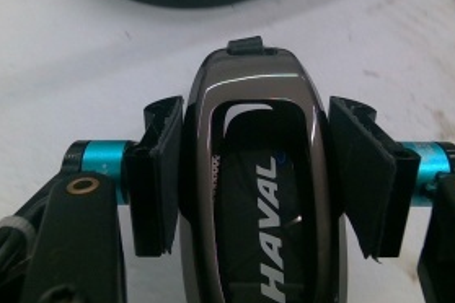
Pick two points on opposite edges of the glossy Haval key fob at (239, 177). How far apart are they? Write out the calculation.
Real span ~ 3.9 cm
Edge pixels: (181, 177), (328, 177)
Apparent span = 328 - 181 = 147 px
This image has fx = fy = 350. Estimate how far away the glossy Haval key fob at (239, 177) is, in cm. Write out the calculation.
Distance from the camera = focal length * real span / apparent span = 350 * 3.9 / 147 = 9.3 cm
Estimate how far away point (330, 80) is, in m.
0.19
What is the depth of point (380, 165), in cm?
7.7
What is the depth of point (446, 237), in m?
0.07
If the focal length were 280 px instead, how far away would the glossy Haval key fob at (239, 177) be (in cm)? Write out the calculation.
Distance from the camera = focal length * real span / apparent span = 280 * 3.9 / 147 = 7.4 cm
